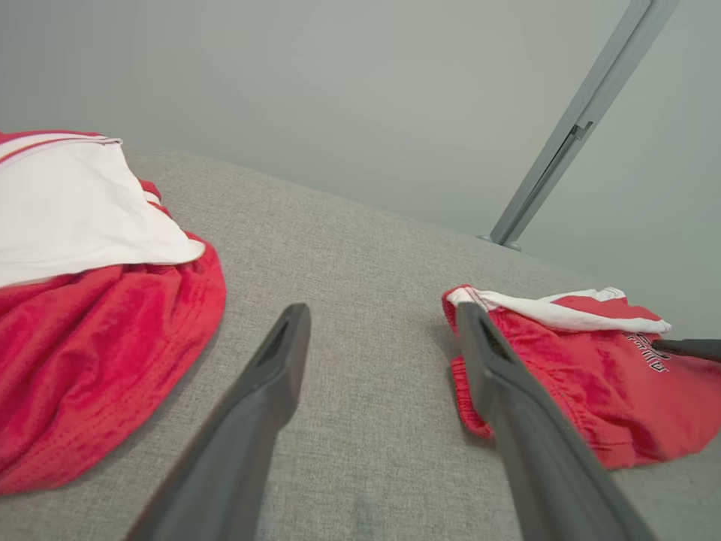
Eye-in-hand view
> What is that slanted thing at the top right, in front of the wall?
It's a grey metal post.
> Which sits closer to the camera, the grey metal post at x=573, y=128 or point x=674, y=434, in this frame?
Point x=674, y=434 is closer.
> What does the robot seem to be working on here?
It seems to be handling or sorting pieces of clothing on a flat surface.
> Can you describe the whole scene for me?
Two crumpled bundles of red and white fabric lie on a grey, textured surface in front of a plain pale wall. A metal post rises at a slant in the background, and two dark gripper fingers reach in from the bottom. Part of another dark object pokes in at the right edge.
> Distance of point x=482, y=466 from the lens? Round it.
It's 20 centimetres away.
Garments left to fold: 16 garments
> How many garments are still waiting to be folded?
16 garments
